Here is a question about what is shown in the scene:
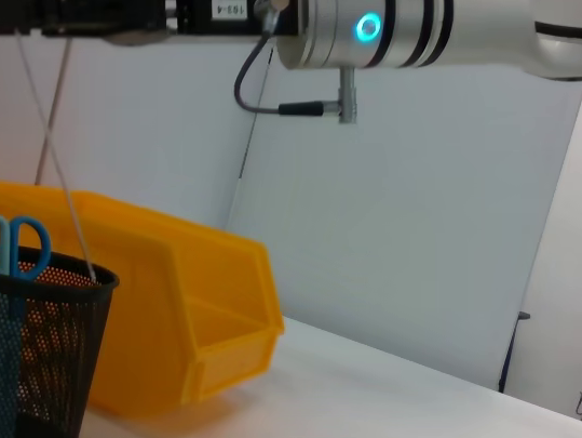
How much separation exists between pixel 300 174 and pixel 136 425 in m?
0.518

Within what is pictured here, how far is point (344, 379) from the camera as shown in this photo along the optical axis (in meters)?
0.650

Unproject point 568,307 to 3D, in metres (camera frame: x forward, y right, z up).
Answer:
(2.482, 1.025, -0.329)

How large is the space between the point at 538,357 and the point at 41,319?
8.157ft

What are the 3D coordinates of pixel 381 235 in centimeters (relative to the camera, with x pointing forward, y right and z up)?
(85.0, 11.7, -2.1)

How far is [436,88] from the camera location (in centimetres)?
83.0

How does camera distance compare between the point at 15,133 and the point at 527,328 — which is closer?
the point at 15,133

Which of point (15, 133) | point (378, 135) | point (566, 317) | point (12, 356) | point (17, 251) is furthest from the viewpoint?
point (566, 317)

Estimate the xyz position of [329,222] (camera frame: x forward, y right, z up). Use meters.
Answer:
(0.874, 0.052, -0.004)

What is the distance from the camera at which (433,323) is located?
0.824 m

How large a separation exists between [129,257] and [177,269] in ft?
0.117

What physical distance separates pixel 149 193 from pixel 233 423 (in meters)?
0.322

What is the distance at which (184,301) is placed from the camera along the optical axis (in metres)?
0.401

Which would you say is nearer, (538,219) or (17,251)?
(17,251)

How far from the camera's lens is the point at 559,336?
8.155ft

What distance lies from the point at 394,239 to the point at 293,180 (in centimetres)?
16.0

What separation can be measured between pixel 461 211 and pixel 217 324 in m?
0.408

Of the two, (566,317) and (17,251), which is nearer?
(17,251)

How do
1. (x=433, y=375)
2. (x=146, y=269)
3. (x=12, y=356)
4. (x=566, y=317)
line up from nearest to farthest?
(x=12, y=356), (x=146, y=269), (x=433, y=375), (x=566, y=317)

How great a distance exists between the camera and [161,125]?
0.701 meters

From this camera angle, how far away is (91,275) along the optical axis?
371mm

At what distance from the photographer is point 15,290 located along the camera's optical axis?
0.297m

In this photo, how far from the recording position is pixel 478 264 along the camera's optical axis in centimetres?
80.9
